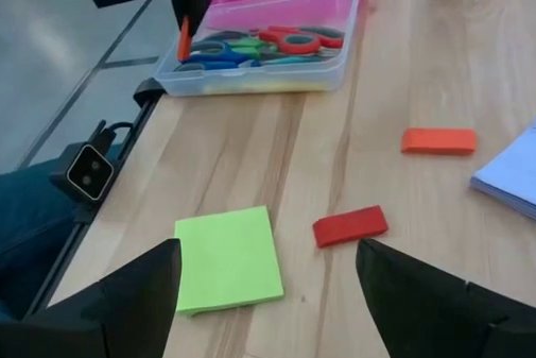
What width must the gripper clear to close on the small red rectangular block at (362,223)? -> around 1.9 centimetres
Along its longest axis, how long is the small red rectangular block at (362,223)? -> around 5.0 centimetres
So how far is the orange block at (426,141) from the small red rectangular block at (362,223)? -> around 8.7 centimetres
